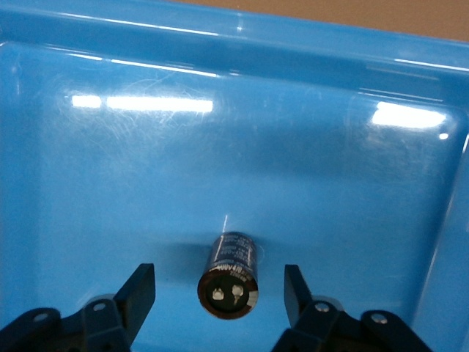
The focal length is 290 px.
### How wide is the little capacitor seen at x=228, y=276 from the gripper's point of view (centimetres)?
It measures about 2.6 centimetres.

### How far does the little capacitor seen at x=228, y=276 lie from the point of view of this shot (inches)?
5.4 inches from the camera.

